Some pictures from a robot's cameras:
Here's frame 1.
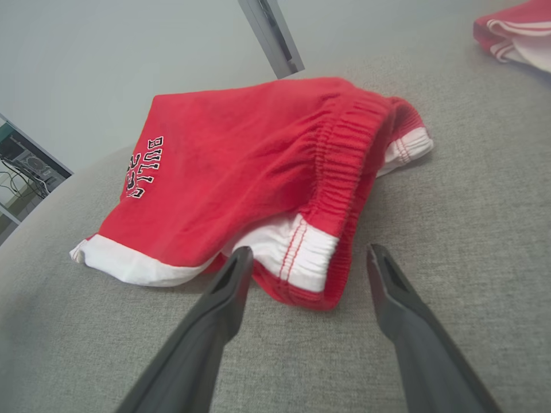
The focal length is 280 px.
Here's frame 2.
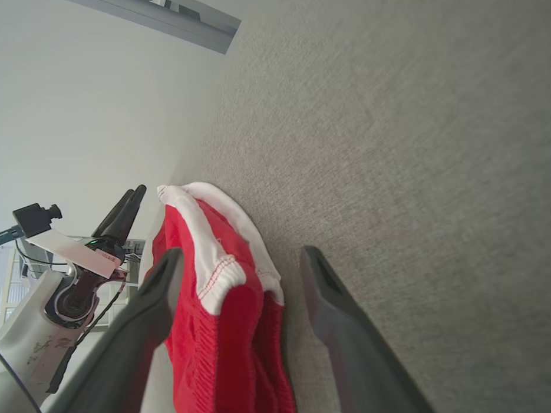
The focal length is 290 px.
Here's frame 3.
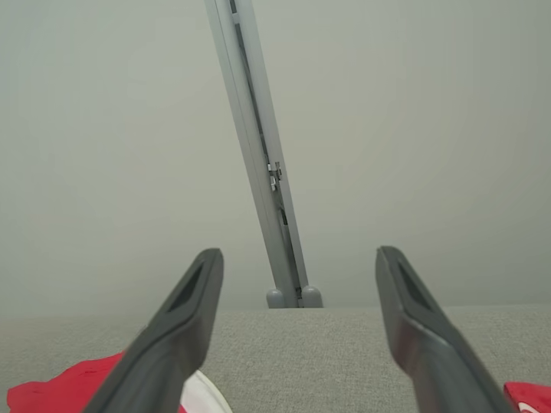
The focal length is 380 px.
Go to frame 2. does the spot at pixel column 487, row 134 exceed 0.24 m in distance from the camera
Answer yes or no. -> no
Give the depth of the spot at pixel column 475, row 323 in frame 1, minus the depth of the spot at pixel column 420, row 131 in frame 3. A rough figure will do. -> -0.48 m
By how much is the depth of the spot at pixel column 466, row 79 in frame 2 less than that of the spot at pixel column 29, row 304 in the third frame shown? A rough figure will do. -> 0.91 m
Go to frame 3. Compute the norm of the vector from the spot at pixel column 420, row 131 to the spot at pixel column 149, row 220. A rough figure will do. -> 0.55 m
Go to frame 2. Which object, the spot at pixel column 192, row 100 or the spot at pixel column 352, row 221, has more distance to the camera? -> the spot at pixel column 192, row 100
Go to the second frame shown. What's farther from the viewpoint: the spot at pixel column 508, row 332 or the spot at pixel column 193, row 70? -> the spot at pixel column 193, row 70
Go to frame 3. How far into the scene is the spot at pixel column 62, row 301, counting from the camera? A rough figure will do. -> 0.97 m
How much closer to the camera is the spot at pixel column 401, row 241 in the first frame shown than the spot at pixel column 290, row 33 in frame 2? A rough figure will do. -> 0.09 m
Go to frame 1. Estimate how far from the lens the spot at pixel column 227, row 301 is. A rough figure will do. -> 0.08 m
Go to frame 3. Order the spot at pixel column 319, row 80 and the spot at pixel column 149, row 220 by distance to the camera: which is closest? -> the spot at pixel column 319, row 80
